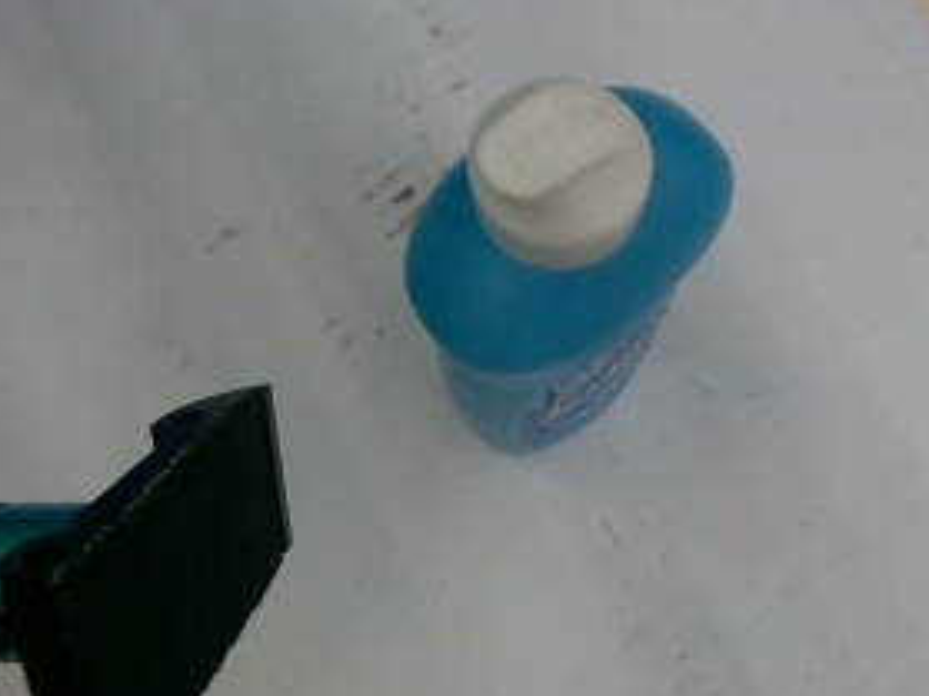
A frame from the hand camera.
- how far is it the bottle @ (574, 214) to the white cap @ (564, 154)
Answer in mm. Digits only.
= 10
- will need to grip the white cap @ (564, 154), how wide is it
Answer in mm. Digits only.
= 31
